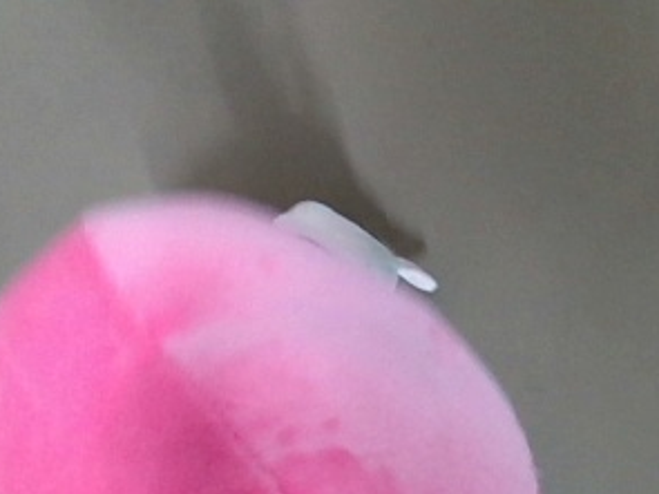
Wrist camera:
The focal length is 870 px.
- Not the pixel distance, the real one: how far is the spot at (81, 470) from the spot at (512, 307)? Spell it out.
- twenty inches
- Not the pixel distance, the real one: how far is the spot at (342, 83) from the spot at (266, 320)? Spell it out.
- sixteen inches
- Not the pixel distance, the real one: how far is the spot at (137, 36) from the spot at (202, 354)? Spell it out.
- sixteen inches
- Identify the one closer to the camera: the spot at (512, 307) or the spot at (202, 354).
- the spot at (202, 354)
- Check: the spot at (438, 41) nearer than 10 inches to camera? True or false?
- false
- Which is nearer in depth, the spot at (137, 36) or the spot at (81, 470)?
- the spot at (81, 470)
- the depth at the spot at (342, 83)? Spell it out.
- twenty-two inches
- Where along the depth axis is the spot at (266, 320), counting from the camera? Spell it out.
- six inches
